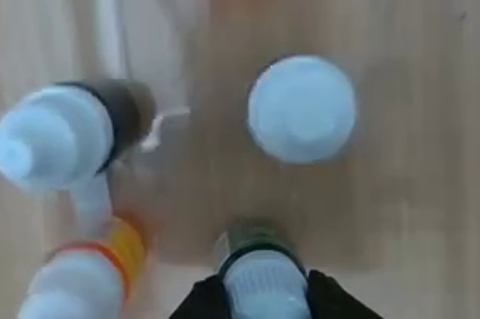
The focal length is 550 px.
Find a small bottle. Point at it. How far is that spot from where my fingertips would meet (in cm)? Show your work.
Where the fingertips would meet: at (257, 293), depth ≈ 11.0 cm
Small bottle: at (86, 279), depth ≈ 8.9 cm
Ahead = object depth - fingertip depth = 8.9 - 11.0 = -2.1 cm
Right of the fingertips ≈ -3.0 cm
Down from the fingertips ≈ -0.6 cm
Straight-line distance = sqrt(ahead^2 + right^2 + down^2) = sqrt((-2.1)^2 + (-3.0)^2 + (-0.6)^2) = 3.7 cm
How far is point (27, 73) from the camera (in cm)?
11.8
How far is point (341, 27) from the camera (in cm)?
11.1
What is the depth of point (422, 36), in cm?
11.0
